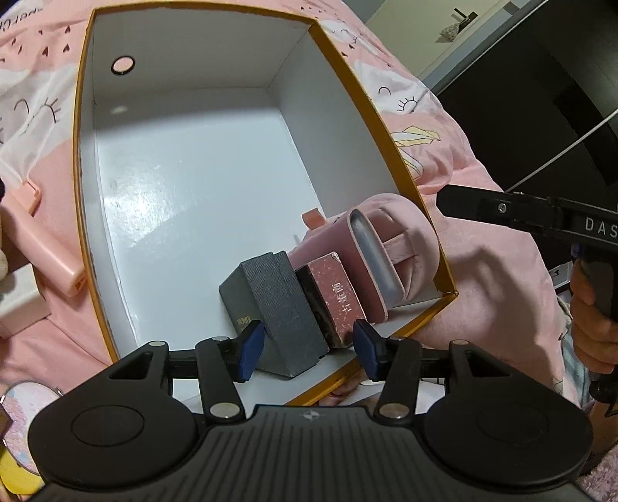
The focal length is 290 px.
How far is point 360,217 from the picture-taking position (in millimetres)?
181

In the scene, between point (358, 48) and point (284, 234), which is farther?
point (358, 48)

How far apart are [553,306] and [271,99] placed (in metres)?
0.430

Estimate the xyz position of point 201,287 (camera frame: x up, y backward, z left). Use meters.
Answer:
(-0.022, -0.210, 0.084)

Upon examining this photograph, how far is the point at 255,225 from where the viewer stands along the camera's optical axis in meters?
0.249

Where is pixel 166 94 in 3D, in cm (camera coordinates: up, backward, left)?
(17.0, -23.6, 14.9)

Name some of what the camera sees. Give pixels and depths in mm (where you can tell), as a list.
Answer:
- orange box [386,128]
- round mirror [23,417]
- dark grey box [286,305]: 165 mm
- white carton [16,297]
- pink soft case [386,247]: 182 mm
- small pink-red box [340,297]: 170 mm

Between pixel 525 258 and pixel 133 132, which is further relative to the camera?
pixel 525 258

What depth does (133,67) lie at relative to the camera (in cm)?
18.2

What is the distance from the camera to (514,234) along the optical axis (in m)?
0.256

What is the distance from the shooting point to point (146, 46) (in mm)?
168

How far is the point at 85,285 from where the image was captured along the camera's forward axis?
16.4cm

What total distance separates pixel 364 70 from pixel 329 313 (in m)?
0.420

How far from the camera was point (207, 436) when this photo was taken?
0.050m

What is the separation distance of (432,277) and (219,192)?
7.35 inches

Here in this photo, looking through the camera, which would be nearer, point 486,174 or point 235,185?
point 235,185

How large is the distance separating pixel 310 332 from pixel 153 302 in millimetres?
117

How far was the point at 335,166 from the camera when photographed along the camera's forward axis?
0.262 meters
